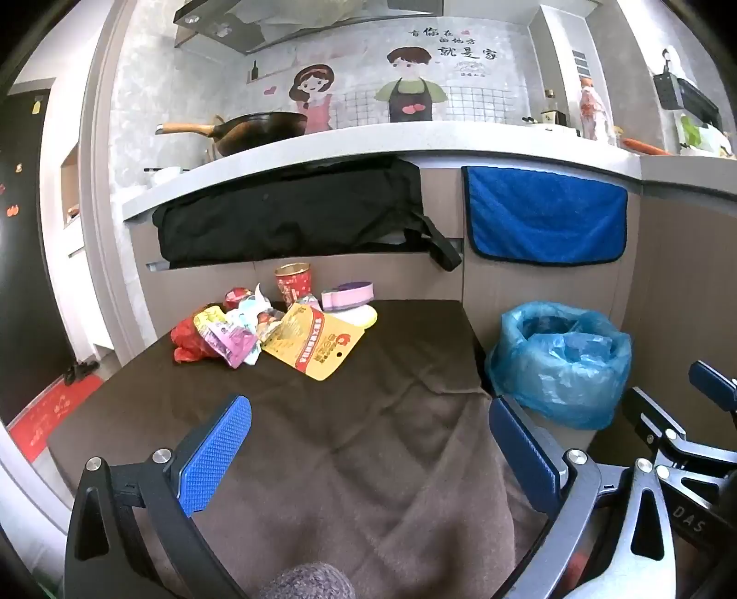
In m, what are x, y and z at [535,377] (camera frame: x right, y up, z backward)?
(0.220, -0.088, -0.322)

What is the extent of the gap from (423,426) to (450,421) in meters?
0.028

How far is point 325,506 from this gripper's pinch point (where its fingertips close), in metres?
0.133

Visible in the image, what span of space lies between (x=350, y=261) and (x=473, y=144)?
0.320m

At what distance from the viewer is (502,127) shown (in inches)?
14.46

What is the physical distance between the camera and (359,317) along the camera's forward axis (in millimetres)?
460

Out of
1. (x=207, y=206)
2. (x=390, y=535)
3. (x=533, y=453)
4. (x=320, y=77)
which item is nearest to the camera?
(x=533, y=453)

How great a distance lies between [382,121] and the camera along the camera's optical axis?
0.901 metres

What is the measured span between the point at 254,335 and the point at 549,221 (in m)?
0.535

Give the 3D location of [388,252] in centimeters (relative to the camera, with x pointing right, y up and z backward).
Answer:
(3.5, 11.2, -53.1)

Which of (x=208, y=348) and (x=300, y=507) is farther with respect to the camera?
(x=208, y=348)

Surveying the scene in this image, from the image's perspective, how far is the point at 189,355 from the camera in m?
0.384

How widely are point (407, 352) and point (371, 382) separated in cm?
7.8

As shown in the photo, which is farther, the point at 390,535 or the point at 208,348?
the point at 208,348

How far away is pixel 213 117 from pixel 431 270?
3.233ft

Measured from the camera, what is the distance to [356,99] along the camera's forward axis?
877 millimetres

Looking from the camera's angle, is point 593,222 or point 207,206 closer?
point 593,222

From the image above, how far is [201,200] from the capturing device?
21.47 inches

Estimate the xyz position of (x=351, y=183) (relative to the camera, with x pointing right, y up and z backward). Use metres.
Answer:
(-0.033, 0.234, -0.483)

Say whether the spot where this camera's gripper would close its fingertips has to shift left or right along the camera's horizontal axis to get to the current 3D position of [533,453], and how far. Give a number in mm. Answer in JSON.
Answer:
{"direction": "right", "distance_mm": 51}

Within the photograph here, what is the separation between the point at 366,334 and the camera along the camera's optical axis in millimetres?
437

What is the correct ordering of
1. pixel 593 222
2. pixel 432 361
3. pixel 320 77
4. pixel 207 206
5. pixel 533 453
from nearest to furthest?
pixel 533 453
pixel 432 361
pixel 593 222
pixel 207 206
pixel 320 77

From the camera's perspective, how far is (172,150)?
29.35 inches

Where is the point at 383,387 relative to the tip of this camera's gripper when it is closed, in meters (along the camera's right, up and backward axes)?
(0.016, -0.053, -0.189)

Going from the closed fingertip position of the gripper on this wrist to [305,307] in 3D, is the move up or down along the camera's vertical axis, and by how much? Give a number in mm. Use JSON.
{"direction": "up", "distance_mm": 41}

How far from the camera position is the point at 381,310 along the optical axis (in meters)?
0.517

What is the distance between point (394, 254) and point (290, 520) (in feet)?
1.514
